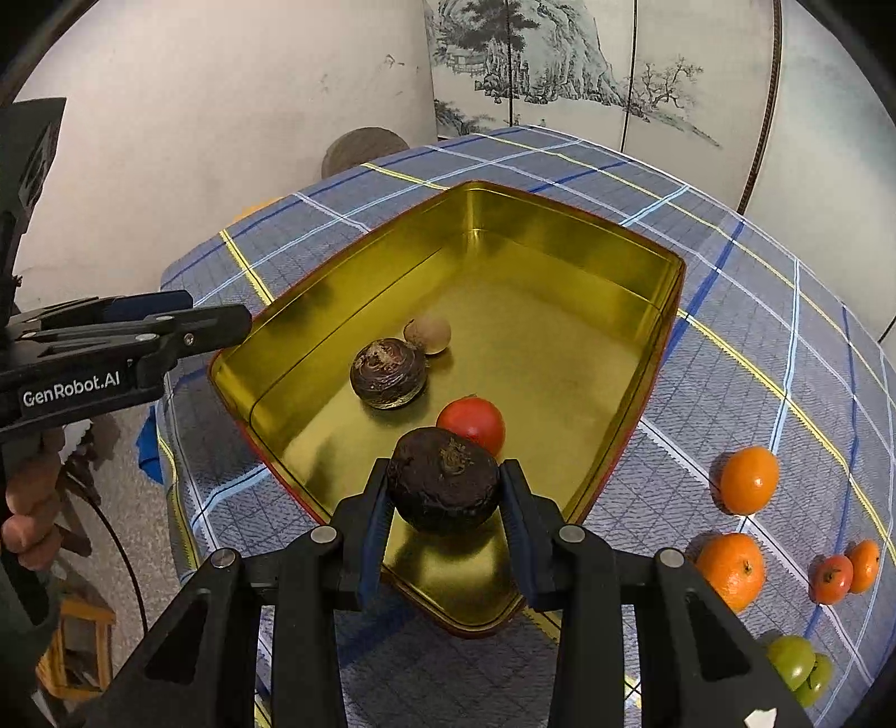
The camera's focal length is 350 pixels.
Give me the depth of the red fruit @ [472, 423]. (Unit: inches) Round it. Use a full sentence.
From the viewpoint of this photo, the red fruit @ [472, 423] is 6 in away.
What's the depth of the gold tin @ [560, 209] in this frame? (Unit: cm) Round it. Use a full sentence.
Seen from the camera, the gold tin @ [560, 209] lies at a depth of 21 cm.
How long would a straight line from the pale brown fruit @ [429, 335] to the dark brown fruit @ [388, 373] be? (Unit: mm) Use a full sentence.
In the real scene, the pale brown fruit @ [429, 335] and the dark brown fruit @ [388, 373] are separated by 34 mm, point to point.
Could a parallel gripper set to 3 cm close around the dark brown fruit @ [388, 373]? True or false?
false
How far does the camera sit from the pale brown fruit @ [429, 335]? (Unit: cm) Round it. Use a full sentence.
The pale brown fruit @ [429, 335] lies at roughly 18 cm from the camera.
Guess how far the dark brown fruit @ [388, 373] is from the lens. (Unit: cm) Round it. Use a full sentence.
The distance between the lens and the dark brown fruit @ [388, 373] is 16 cm.
